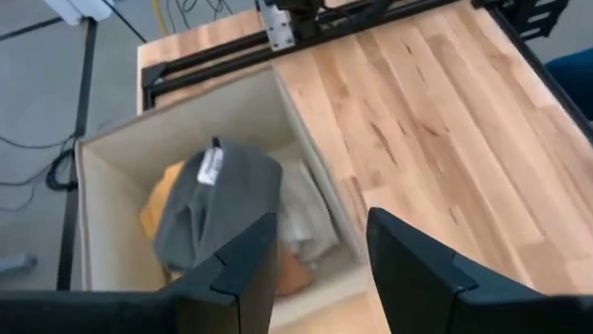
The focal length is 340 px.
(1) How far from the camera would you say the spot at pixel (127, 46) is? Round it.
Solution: approximately 222 centimeters
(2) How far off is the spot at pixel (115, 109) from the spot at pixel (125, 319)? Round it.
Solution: approximately 222 centimeters
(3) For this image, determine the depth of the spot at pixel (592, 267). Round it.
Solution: approximately 45 centimeters
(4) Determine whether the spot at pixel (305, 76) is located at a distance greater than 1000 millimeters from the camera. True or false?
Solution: false
